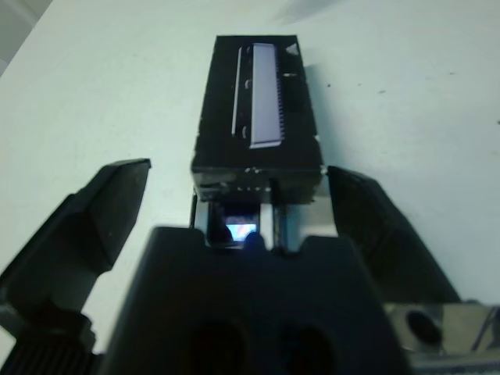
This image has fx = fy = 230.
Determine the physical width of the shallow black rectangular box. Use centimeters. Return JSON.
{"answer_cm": 5.5}
